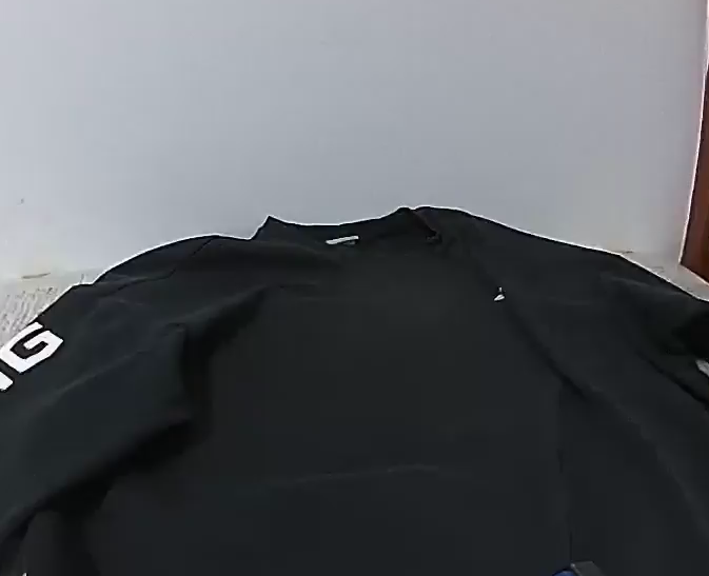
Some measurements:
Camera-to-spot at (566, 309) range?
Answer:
That's 591 mm.
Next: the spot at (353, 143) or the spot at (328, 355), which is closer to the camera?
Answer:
Should be the spot at (328, 355).
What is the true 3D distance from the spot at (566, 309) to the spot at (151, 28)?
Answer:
It's about 508 mm.
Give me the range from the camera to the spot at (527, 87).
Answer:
That's 730 mm.
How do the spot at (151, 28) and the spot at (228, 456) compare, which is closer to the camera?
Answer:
It's the spot at (228, 456).
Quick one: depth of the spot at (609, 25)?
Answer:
The camera is 715 mm from the spot at (609, 25).
